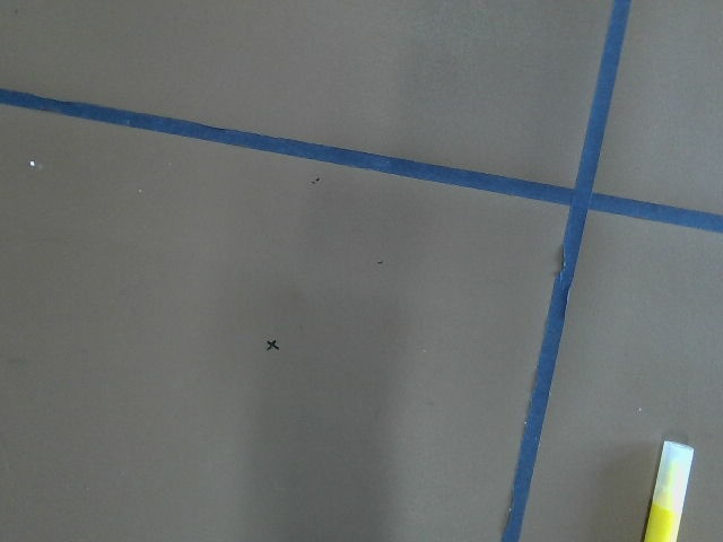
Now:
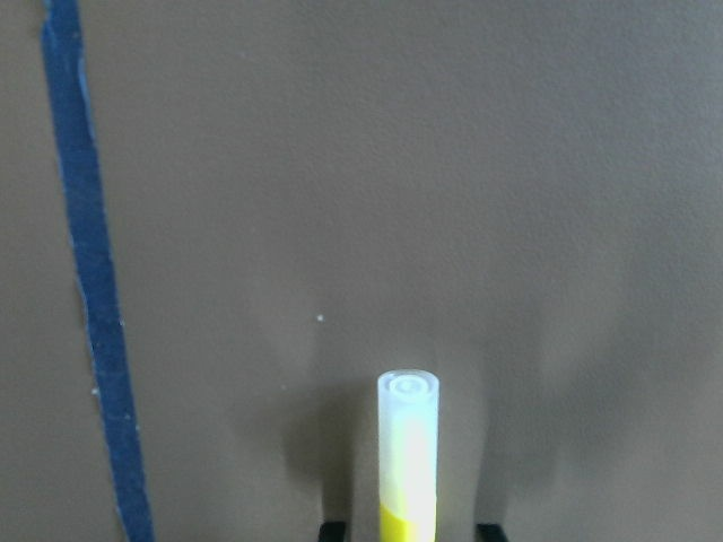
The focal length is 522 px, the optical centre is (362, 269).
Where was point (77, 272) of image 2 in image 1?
[537, 367]
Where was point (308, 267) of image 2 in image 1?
[640, 385]
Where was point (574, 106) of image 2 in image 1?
out of view
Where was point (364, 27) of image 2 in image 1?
[684, 297]
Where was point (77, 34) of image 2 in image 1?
[571, 277]
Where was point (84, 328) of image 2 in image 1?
[531, 391]
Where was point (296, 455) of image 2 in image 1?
[612, 475]
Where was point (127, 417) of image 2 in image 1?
[535, 438]
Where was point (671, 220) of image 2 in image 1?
out of view
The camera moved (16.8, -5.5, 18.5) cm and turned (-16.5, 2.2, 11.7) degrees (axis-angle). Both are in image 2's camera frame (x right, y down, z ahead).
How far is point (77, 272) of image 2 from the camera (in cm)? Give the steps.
In image 1: (537, 367)
Lens distortion: small
Without the rotation = (537, 367) rotated by (16.5, -2.2, -11.7) degrees = (515, 181)
Disparity in x = 515 - 77 = 438 px
Pixels from centre = 515 - 362 = 153 px
Depth = (focal length * move right - pixels from centre * move ahead) / disparity = (522 * 16.8 - 153 * 18.5) / 438 = (8769.6 - 2830.5) / 438 = 5939.1 / 438 = 13.6 cm
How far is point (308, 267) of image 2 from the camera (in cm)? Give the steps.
In image 1: (640, 385)
Lens distortion: small
Without the rotation = (640, 385) rotated by (16.5, -2.2, -11.7) degrees = (615, 178)
Disparity in x = 615 - 308 = 307 px
Pixels from centre = 615 - 362 = 253 px
Depth = (focal length * move right - pixels from centre * move ahead) / disparity = (522 * 16.8 - 253 * 18.5) / 307 = (8769.6 - 4680.5) / 307 = 4089.1 / 307 = 13.3 cm
